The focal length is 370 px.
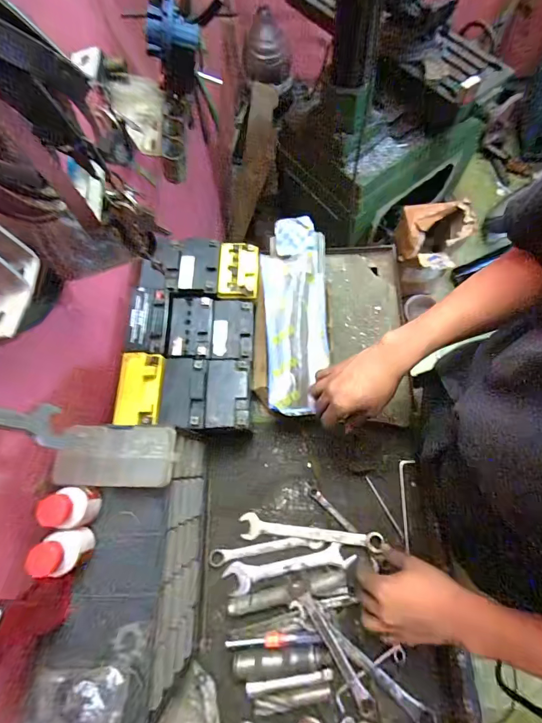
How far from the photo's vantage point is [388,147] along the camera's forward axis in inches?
40.21

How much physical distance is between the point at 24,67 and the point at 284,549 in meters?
0.654

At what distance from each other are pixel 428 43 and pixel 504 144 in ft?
2.697

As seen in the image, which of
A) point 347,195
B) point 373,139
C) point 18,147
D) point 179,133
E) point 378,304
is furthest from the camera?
point 347,195

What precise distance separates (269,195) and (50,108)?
4.174 ft

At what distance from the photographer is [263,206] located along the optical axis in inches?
56.31

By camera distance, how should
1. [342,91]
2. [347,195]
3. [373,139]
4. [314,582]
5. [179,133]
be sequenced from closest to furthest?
[179,133], [314,582], [342,91], [373,139], [347,195]

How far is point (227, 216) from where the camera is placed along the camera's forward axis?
4.727 feet

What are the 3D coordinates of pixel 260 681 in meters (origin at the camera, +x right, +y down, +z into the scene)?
(-0.010, 0.430, 0.582)

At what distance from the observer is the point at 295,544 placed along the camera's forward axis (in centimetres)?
63.5

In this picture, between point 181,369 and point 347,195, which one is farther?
point 347,195

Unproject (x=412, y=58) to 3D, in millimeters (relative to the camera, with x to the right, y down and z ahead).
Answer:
(384, -825, 890)

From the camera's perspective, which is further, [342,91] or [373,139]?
[373,139]

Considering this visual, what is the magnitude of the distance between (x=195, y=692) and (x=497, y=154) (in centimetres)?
196.1

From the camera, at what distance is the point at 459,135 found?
1.071 meters

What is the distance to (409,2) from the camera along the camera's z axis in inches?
34.37

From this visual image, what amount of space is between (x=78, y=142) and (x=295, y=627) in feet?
2.159

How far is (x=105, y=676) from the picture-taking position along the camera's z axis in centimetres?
42.3

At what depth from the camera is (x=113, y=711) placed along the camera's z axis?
41.7 centimetres

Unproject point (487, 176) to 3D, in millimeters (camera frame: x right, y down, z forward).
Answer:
(959, -823, 1492)

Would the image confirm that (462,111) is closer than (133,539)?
No

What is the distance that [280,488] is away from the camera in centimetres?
66.0

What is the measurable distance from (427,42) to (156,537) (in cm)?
127.3
